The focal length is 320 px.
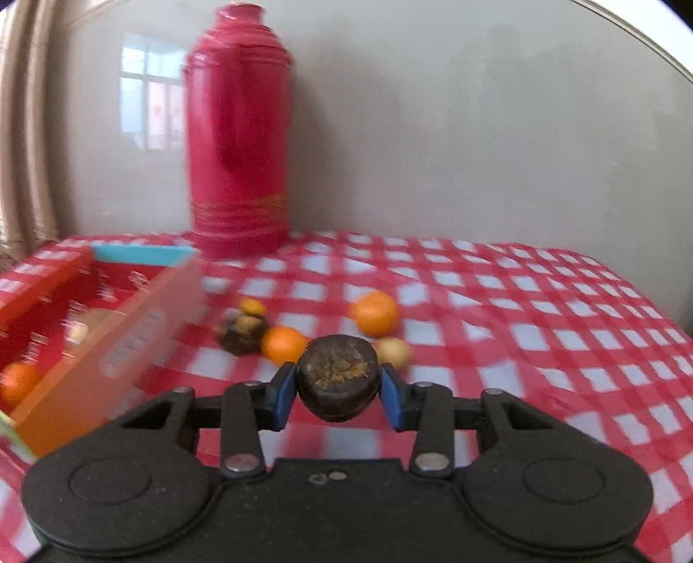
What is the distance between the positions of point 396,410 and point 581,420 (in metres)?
0.18

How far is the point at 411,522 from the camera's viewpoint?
0.136 feet

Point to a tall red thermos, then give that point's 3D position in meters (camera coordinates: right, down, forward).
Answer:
[238, 130], at (-0.117, -0.191, 0.330)

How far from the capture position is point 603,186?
446 mm

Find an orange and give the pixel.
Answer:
(17, 383)

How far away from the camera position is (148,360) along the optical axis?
219 millimetres

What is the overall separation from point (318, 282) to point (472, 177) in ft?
1.07

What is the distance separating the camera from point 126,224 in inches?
22.09

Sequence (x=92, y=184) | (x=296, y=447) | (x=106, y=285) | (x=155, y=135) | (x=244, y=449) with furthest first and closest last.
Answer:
(x=92, y=184) > (x=155, y=135) > (x=106, y=285) > (x=296, y=447) > (x=244, y=449)

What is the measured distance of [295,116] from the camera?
46.0 cm

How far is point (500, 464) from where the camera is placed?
0.171 feet

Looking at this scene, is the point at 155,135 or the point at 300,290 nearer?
the point at 300,290

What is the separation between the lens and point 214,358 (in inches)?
9.42

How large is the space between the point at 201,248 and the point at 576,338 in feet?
1.54

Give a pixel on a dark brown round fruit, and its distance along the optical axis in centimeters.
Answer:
[338, 376], 11.7 centimeters

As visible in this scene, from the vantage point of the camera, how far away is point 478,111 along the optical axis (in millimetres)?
428

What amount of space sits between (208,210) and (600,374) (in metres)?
0.48

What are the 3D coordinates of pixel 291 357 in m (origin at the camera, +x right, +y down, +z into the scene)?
(-0.033, 0.044, 0.220)

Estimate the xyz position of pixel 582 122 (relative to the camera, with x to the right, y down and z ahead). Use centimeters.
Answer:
(44.7, -31.4, 40.0)

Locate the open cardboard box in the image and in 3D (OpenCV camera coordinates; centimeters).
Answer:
[108, 359], at (-15.2, 4.4, 17.1)
